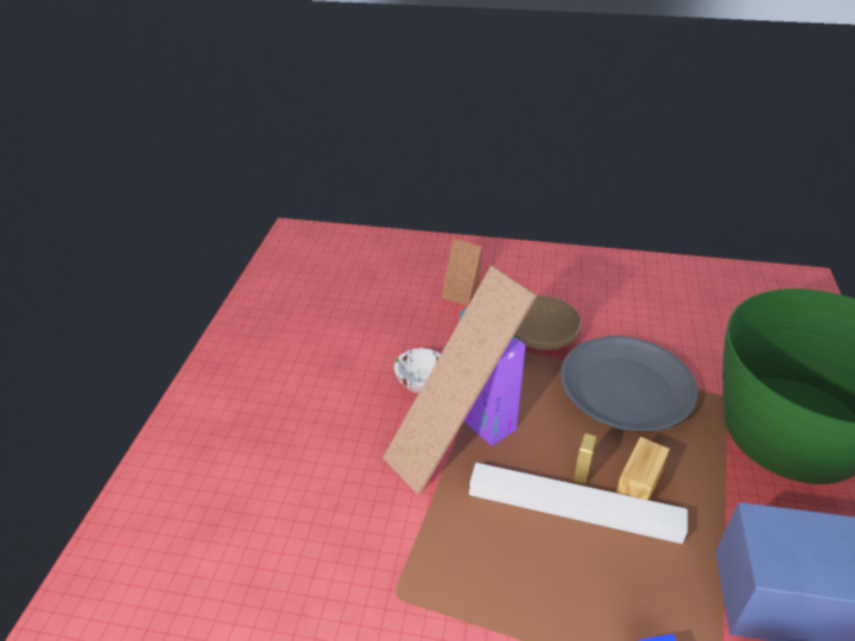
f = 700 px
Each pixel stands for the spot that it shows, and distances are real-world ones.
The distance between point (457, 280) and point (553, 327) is 0.151m.
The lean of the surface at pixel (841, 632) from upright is 0°.
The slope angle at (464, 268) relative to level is 61°.
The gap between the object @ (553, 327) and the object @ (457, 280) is 0.069m.
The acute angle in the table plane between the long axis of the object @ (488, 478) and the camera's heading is 74°.
